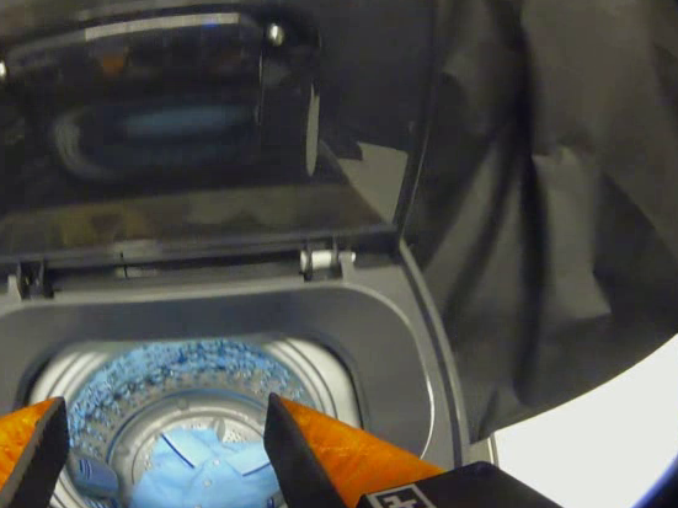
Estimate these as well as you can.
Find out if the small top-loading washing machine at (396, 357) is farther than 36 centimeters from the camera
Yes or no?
No.
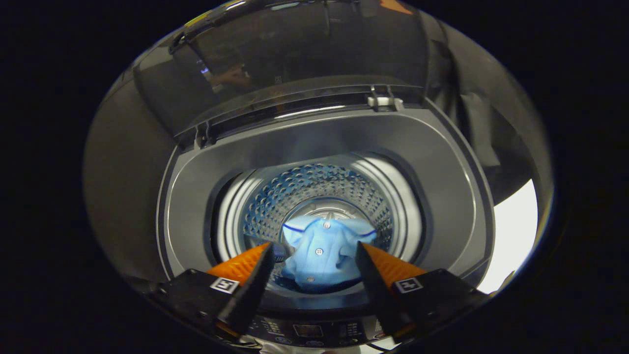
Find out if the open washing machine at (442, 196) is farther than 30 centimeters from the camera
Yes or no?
No.
